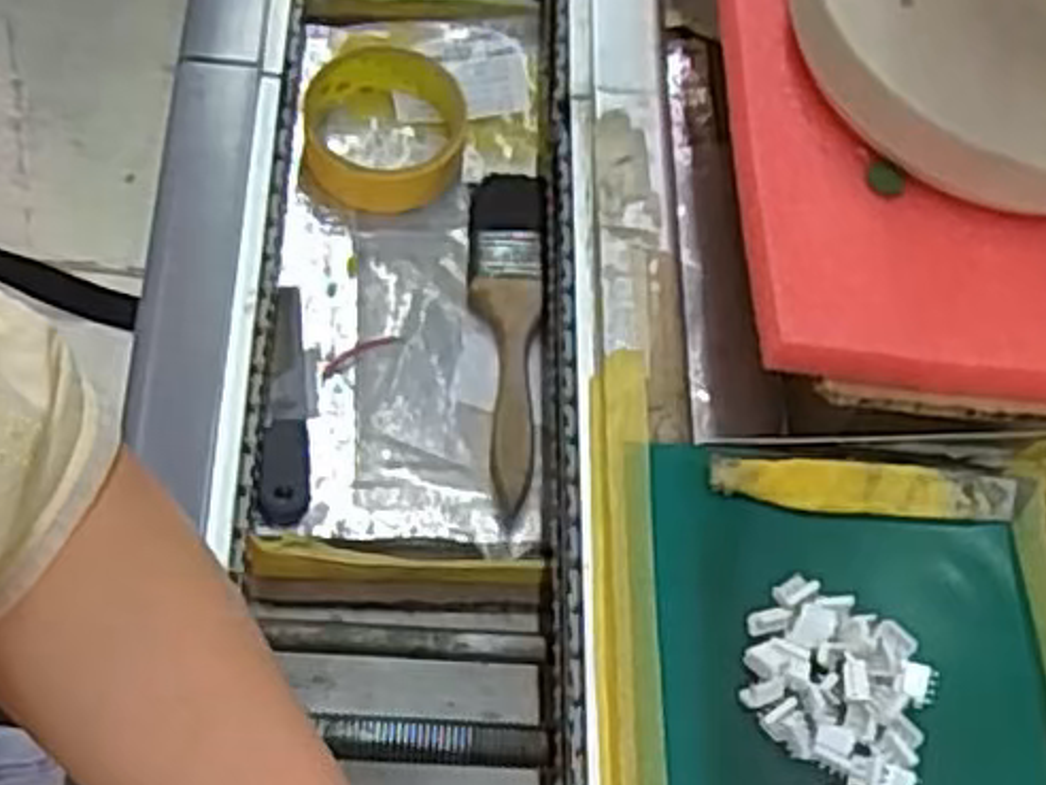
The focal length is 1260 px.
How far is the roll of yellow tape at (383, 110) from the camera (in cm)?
67.9
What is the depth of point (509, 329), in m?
0.631
